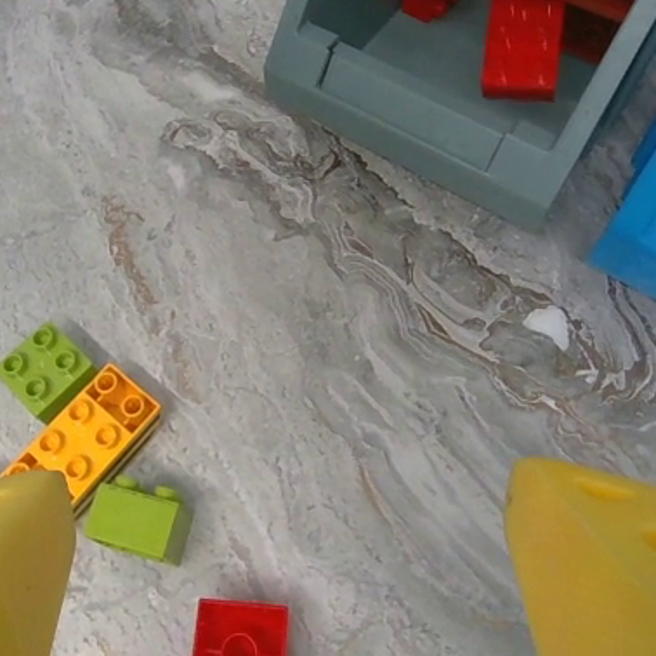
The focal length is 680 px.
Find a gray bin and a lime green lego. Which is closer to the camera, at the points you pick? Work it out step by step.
Gray bin: pixel (387, 78), depth ≈ 31.2 cm
Lime green lego: pixel (132, 521), depth ≈ 24.4 cm
Depths: 24.4 < 31.2
Closer to the camera: lime green lego
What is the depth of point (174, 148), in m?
0.374
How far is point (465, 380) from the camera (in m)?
0.296
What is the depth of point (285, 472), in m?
0.281
